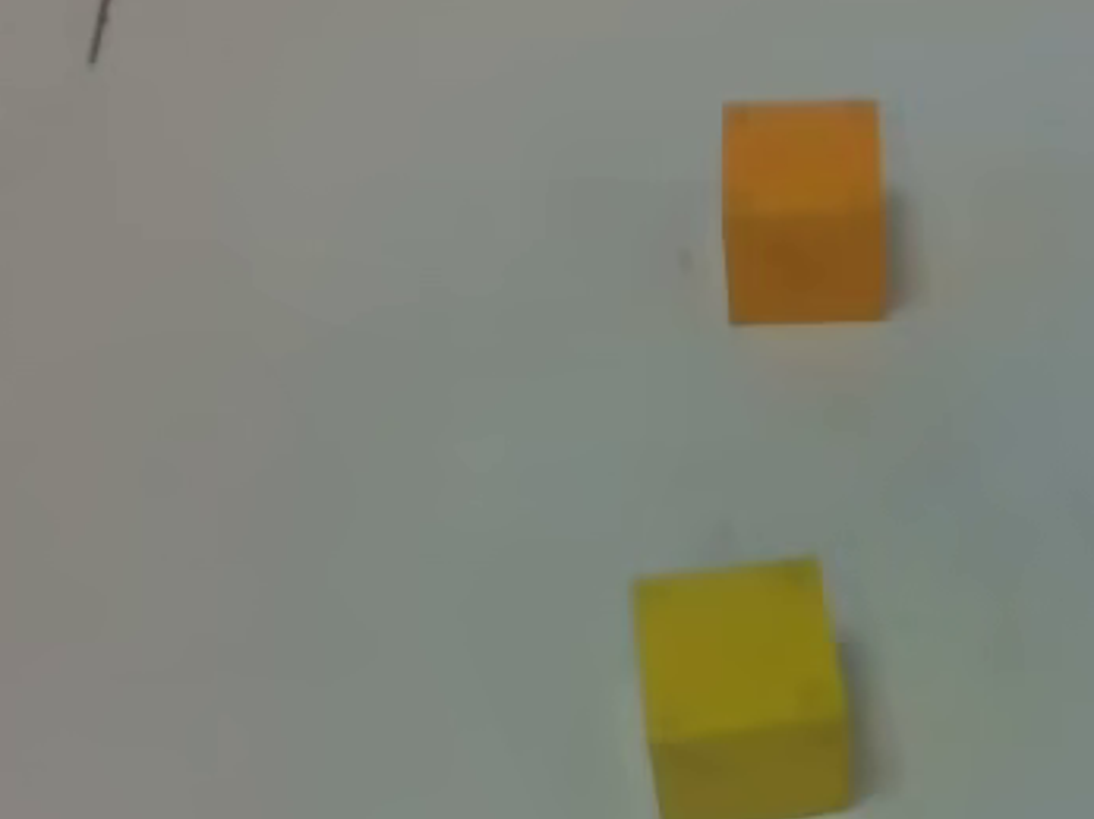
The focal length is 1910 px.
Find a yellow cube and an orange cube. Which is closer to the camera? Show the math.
Yellow cube: at (742, 672), depth ≈ 38.5 cm
Orange cube: at (805, 168), depth ≈ 47.6 cm
Comparison: 38.5 < 47.6
Answer: yellow cube
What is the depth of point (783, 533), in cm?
46.1
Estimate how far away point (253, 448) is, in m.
0.475
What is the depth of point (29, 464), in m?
0.470
